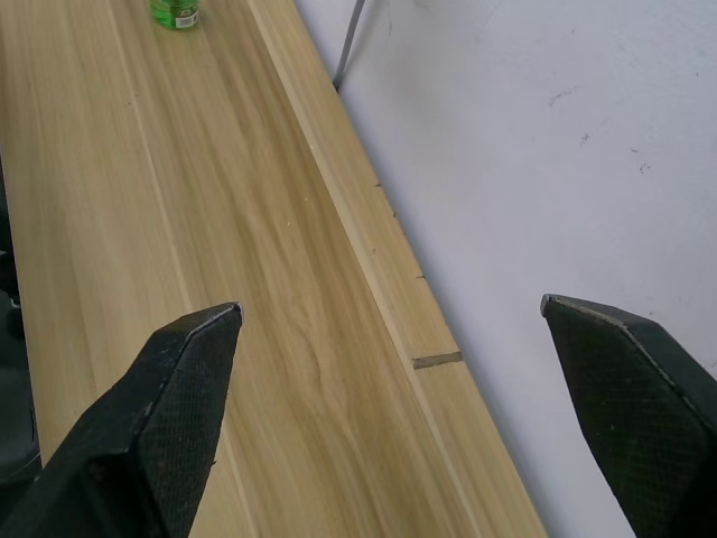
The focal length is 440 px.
<question>If you stretched a string from pixel (x=419, y=55) straight to pixel (x=231, y=497), how long would it be (inches)? Round it.</question>
<answer>13in</answer>
<question>If you stretched a string from pixel (x=281, y=203) straight to pixel (x=399, y=474), how long would it be (inches)? Round it.</question>
<answer>9in</answer>
<question>If you stretched a string from pixel (x=666, y=361) straight to pixel (x=286, y=188), how long would it be (inches)? Round it.</question>
<answer>13in</answer>
<question>I want the one farther from the camera, pixel (x=399, y=474) or pixel (x=286, y=188).</question>
<answer>pixel (x=286, y=188)</answer>
